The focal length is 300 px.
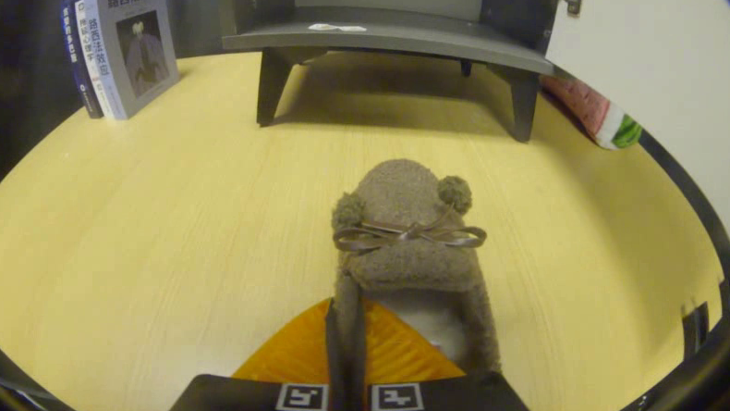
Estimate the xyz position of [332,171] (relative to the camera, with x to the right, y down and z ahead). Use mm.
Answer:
(-31, -37, 288)

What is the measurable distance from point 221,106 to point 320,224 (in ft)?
0.913

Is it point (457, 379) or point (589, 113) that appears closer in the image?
point (457, 379)

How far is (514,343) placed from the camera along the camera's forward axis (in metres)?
0.170

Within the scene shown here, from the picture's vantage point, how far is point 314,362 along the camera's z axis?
94mm

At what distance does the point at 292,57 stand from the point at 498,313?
349mm

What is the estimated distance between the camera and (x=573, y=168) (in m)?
0.330

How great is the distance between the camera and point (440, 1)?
16.61 inches

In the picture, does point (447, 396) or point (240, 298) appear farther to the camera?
point (240, 298)

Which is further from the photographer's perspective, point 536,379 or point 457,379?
point 536,379

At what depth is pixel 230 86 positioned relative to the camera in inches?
16.63

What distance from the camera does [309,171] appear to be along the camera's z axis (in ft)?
0.938

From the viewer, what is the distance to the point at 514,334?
0.575ft

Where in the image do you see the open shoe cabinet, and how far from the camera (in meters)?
(390,31), 0.262 meters

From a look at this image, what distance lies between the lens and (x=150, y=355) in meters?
0.138

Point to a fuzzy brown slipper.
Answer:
[410, 239]

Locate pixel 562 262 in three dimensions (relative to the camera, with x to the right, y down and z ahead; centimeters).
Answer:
(17.3, 6.0, 22.1)

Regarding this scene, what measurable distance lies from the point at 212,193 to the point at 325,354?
0.711 ft

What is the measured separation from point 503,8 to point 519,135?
25.8cm
